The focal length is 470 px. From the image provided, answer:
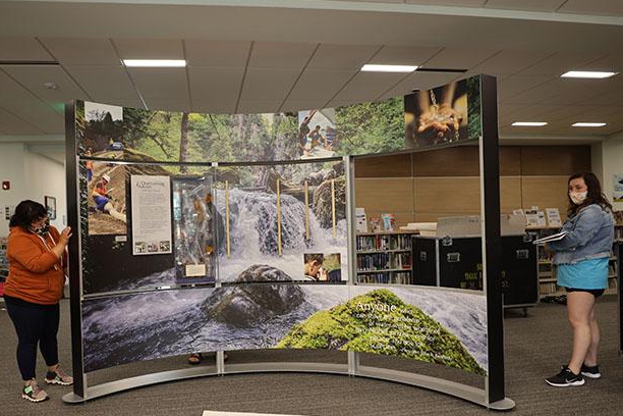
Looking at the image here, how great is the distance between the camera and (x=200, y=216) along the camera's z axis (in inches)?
151

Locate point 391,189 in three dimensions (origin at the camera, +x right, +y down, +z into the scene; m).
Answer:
(1.64, -0.37, 10.20)

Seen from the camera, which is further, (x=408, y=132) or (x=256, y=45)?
(x=256, y=45)

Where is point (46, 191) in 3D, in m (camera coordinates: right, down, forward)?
(-6.02, -0.37, 10.28)

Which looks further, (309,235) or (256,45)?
(256,45)

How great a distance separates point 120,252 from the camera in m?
3.47

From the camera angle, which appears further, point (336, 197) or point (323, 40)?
point (323, 40)

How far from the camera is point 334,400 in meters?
3.43

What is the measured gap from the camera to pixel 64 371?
4.17 metres

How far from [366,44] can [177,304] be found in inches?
123

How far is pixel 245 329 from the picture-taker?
153 inches

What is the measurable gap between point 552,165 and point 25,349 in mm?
11374

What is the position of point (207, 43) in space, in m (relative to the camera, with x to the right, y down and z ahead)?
(-1.05, -1.63, 4.74)

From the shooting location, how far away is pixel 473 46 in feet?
16.6

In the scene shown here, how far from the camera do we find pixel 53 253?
129 inches

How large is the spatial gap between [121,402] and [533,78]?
6148 mm

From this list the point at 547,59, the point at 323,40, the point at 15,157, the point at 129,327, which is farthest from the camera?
the point at 15,157

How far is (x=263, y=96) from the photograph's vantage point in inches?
265

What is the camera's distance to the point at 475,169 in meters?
10.7

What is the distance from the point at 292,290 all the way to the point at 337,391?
868 mm

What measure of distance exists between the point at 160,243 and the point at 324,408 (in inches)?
68.9

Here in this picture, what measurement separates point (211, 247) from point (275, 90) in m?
3.24

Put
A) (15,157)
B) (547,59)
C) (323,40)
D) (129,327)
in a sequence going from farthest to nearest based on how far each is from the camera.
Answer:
(15,157)
(547,59)
(323,40)
(129,327)
